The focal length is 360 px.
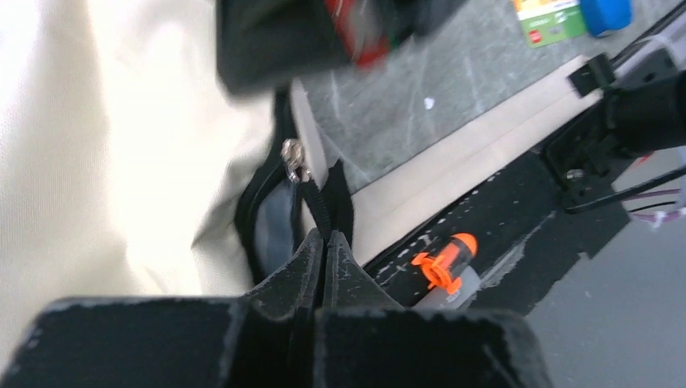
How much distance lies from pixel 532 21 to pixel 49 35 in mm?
370

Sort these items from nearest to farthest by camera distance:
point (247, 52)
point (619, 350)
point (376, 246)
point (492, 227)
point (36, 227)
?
point (247, 52)
point (36, 227)
point (376, 246)
point (492, 227)
point (619, 350)

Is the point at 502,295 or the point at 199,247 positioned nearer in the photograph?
the point at 199,247

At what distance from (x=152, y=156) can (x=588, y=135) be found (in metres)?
0.363

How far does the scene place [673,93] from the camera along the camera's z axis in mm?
287

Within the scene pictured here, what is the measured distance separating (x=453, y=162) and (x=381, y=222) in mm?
82

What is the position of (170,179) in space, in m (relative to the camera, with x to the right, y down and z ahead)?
(-0.084, -0.007, 0.175)

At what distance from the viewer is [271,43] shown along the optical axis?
0.124 metres

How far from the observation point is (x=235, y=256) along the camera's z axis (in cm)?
17.8

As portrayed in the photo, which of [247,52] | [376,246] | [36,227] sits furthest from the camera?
[376,246]

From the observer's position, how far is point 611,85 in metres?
0.344

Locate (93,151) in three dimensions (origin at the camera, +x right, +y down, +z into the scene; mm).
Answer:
(-122, -21, 173)

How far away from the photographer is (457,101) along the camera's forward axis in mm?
309

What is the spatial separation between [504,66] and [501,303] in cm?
21.1

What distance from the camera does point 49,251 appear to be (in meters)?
0.164

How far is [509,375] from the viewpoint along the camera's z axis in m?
0.030

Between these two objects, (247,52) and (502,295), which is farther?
(502,295)

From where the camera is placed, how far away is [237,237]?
17.8 centimetres

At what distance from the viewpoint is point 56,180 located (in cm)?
16.5

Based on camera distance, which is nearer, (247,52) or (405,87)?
(247,52)

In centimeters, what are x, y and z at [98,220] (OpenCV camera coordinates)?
(-12.0, 1.3, 17.4)

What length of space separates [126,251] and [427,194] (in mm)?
214

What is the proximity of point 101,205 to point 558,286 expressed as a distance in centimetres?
35.2
